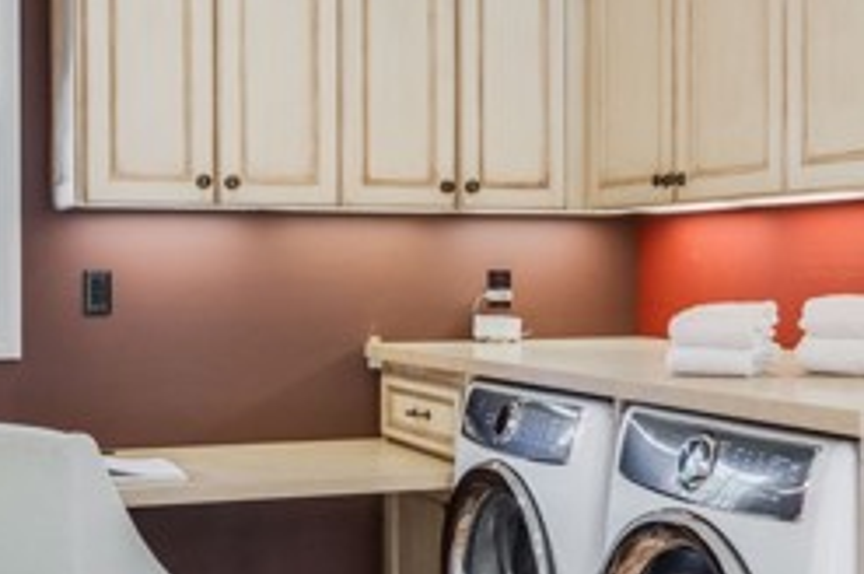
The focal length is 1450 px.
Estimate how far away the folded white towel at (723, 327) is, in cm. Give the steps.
Endpoints: (668, 326), (778, 324)
Actual size ~ 20.6 cm
Apparent size = sqrt((778 - 668)**2 + (326 - 324)**2) = 110 px
Depth = focal length * actual size / apparent size = 1450 * 20.6 / 110 = 271.5 cm
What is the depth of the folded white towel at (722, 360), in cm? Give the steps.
Endpoints: (666, 361), (774, 361)
Actual size ~ 20.2 cm
Apparent size = 774 - 666 = 108 px
Depth = focal length * actual size / apparent size = 1450 * 20.2 / 108 = 271.2 cm
